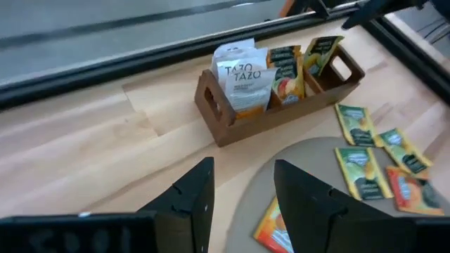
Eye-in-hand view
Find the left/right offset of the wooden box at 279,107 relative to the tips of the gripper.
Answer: right: 5.5 centimetres
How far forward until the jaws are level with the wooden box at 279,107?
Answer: 18.2 centimetres
